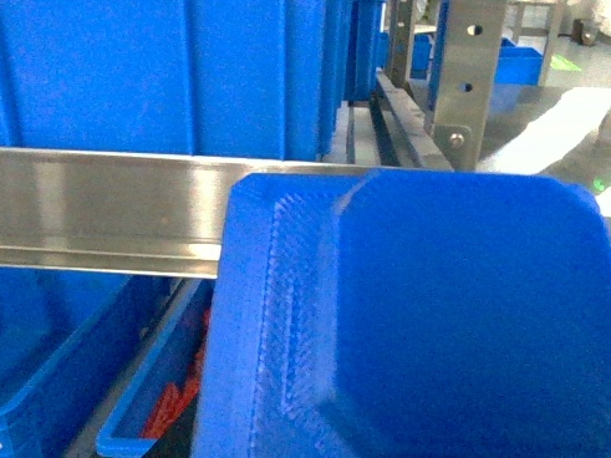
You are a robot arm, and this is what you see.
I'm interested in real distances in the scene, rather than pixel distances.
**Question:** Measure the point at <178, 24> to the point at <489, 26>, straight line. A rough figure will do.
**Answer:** 256 millimetres

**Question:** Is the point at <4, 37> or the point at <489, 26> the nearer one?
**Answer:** The point at <4, 37>

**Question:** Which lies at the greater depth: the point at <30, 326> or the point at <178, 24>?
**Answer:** The point at <30, 326>

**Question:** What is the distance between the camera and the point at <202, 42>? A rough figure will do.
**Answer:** 345 millimetres

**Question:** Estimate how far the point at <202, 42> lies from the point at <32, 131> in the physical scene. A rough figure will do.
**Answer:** 146 millimetres

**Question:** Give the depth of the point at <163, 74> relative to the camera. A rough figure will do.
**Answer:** 355 millimetres

